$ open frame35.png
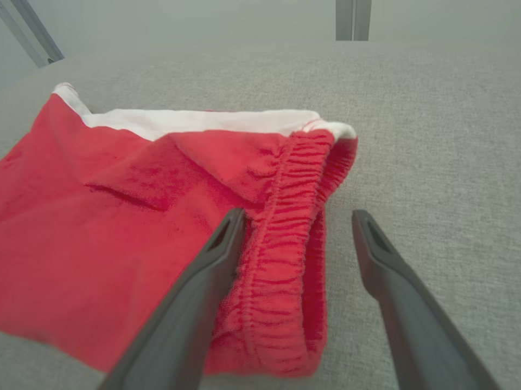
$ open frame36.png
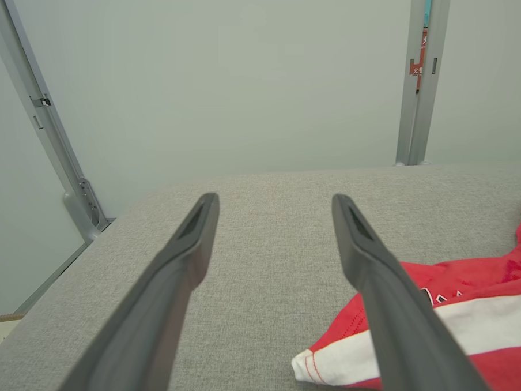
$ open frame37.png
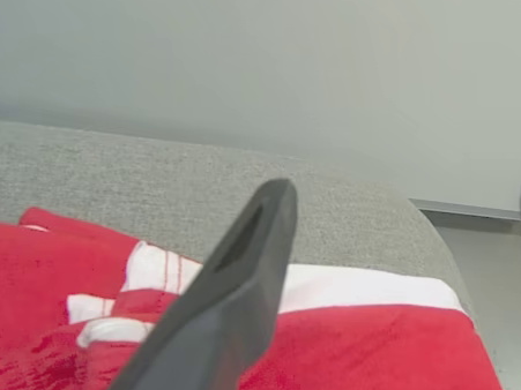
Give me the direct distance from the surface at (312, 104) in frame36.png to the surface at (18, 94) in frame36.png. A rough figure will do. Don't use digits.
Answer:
twenty-eight inches
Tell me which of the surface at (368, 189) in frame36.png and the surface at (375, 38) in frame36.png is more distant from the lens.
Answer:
the surface at (375, 38) in frame36.png
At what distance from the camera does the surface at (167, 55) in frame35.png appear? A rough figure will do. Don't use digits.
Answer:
fifteen inches
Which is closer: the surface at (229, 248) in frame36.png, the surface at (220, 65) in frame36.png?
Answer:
the surface at (229, 248) in frame36.png
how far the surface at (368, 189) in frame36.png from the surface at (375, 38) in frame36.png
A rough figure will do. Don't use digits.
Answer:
seventeen inches
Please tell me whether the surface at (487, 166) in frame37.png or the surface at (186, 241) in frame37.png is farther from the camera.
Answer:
the surface at (487, 166) in frame37.png
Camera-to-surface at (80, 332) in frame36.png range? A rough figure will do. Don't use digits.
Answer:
ten inches
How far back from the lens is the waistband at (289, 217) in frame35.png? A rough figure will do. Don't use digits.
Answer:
four inches
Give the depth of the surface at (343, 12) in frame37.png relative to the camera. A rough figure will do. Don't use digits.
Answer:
twenty-two inches
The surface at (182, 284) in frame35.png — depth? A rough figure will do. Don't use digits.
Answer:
three inches
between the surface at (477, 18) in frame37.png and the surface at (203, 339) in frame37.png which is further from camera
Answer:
the surface at (477, 18) in frame37.png
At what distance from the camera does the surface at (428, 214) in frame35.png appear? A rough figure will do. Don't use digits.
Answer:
six inches
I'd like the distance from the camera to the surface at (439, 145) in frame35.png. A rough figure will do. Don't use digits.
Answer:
seven inches
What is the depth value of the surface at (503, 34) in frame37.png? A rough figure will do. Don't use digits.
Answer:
twenty-three inches
